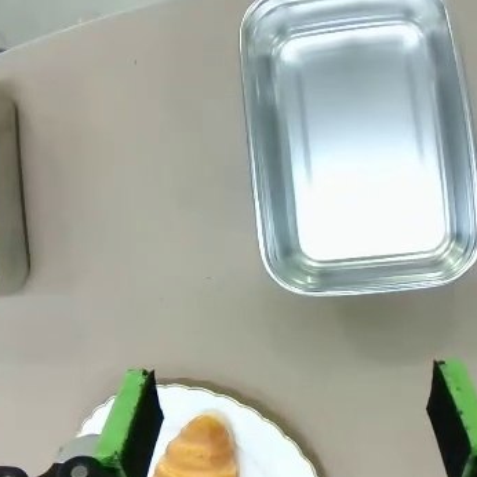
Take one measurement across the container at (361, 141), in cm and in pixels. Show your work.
Physical span ≈ 12.9 cm
Edges: (250, 147), (471, 125)
Apparent span = √((471 − 250)² + (147 − 125)²) = 222 px
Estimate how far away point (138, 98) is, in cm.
35.9
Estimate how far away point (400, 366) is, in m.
0.328
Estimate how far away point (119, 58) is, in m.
0.361
